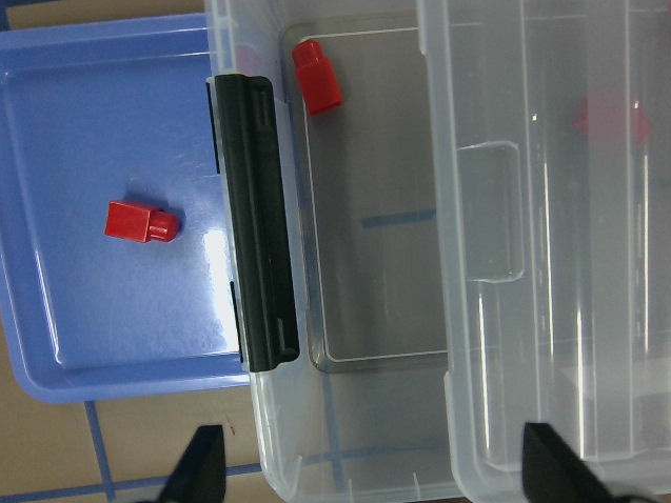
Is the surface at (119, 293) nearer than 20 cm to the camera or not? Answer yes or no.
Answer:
No
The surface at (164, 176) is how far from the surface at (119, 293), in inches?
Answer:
Measured in 3D, the distance from the surface at (119, 293) to the surface at (164, 176) is 4.8 in.
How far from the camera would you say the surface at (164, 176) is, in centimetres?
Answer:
The surface at (164, 176) has a depth from the camera of 45.8 cm.
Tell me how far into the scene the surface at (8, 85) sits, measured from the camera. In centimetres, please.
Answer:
The z-distance from the camera to the surface at (8, 85) is 44.4 cm.
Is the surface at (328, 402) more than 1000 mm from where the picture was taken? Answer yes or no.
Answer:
No
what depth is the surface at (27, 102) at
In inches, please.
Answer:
The camera is separated from the surface at (27, 102) by 17.6 in.
